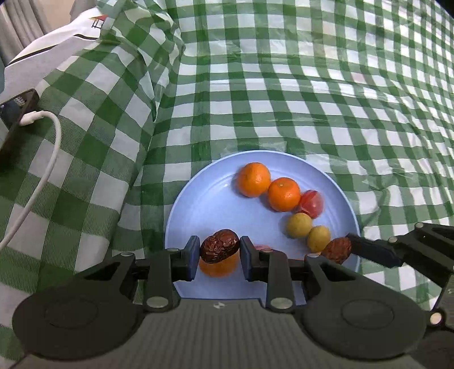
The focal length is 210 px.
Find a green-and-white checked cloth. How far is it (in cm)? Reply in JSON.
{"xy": [346, 86], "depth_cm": 32.7}
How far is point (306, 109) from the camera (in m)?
0.301
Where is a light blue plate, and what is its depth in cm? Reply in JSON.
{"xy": [208, 205], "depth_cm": 22.3}
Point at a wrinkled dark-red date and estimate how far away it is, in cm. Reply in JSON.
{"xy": [220, 246], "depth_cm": 13.5}
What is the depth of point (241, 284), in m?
0.189
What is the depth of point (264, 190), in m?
0.218
